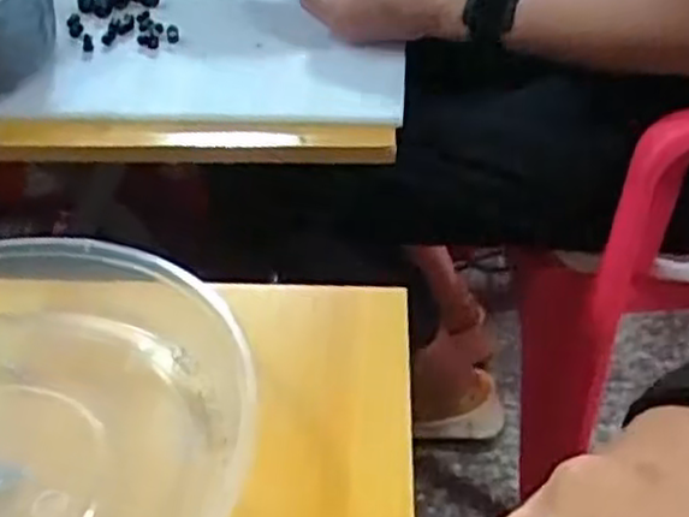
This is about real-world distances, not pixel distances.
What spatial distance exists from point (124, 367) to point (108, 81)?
0.37 m

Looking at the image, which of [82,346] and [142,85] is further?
[142,85]

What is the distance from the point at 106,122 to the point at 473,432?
0.56m

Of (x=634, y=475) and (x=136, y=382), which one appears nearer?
(x=634, y=475)

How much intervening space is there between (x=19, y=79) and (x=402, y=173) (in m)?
0.31

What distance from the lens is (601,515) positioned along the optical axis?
23.8 cm

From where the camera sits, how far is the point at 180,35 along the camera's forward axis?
0.73 metres

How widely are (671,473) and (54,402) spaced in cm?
25.9

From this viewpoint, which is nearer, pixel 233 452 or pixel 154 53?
pixel 233 452

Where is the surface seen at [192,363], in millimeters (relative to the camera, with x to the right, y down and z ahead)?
(-68, 47, 399)

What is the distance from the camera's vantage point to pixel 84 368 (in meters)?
0.41

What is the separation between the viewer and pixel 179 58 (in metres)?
0.72

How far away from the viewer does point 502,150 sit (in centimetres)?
70.4

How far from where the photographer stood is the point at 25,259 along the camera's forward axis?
0.43m

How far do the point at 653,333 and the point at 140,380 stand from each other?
0.86m

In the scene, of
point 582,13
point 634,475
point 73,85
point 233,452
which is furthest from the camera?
point 73,85

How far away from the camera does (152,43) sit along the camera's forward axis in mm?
727

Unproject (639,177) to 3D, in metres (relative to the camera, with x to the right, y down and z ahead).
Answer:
(0.204, -0.058, 0.643)

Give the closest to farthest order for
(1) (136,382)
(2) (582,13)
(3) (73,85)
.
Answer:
1. (1) (136,382)
2. (2) (582,13)
3. (3) (73,85)

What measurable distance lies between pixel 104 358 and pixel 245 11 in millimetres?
449

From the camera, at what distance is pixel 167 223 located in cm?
75.2

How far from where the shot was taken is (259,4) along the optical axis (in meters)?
0.79

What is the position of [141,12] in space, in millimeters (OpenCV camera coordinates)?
(-178, -216, 758)
